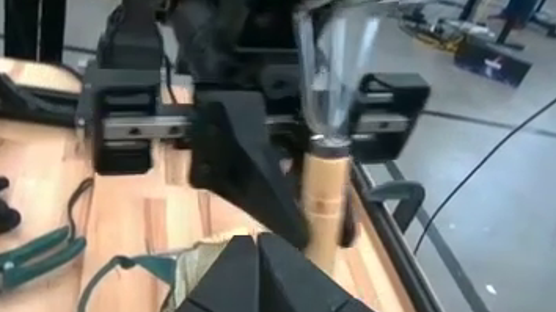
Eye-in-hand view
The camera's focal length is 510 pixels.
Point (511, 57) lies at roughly 4.22 meters from the camera.
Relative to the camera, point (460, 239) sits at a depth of 2.36 meters.
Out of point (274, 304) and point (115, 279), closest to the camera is point (274, 304).
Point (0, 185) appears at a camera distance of 0.54 meters.
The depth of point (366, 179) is 0.80 meters.
